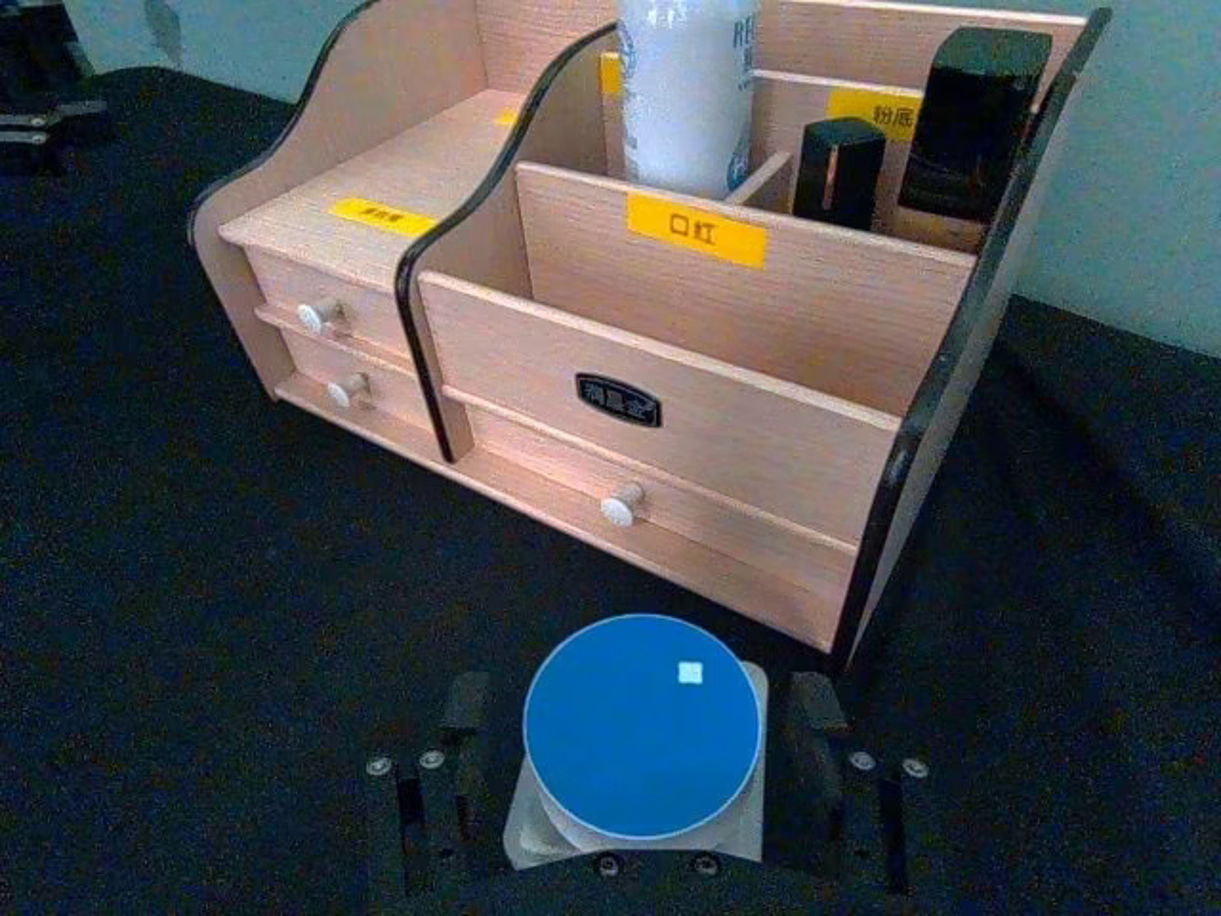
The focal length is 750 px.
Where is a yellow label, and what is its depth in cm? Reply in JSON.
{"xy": [676, 224], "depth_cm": 24.7}
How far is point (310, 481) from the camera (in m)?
0.313
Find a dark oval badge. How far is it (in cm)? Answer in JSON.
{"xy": [607, 395], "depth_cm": 23.1}
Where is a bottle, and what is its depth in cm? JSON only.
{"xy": [689, 48], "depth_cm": 22.6}
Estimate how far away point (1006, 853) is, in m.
0.194
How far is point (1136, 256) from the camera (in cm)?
33.4
